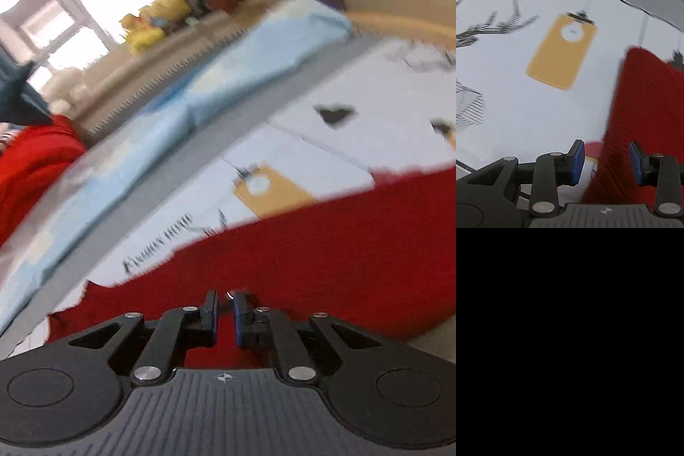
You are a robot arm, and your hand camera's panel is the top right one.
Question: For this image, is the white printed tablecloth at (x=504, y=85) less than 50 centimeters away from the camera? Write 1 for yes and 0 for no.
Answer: 1

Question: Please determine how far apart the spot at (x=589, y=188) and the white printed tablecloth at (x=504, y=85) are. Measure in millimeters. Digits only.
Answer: 143

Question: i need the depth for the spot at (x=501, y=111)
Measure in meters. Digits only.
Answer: 0.228

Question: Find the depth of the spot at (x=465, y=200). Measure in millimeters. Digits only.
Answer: 66

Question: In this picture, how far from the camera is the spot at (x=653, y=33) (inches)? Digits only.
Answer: 11.7

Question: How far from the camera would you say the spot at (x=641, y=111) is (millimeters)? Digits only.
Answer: 224

